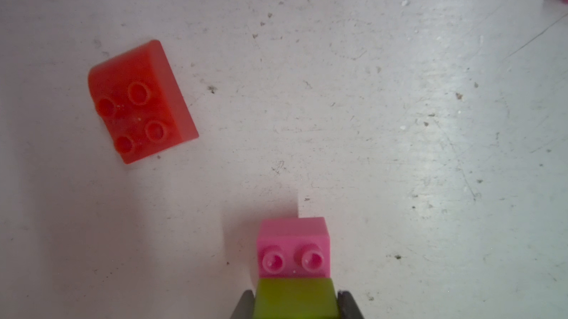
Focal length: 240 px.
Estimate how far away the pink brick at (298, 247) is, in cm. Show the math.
True size ≈ 2.9 cm
Opposite edges: (257, 247), (329, 247)
Apparent size = 329 - 257 = 72 px
Depth = focal length · true size / apparent size = 240 · 2.9 / 72 = 9.7 cm
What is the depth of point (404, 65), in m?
0.120
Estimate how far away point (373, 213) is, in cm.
13.8
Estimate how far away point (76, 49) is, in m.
0.118
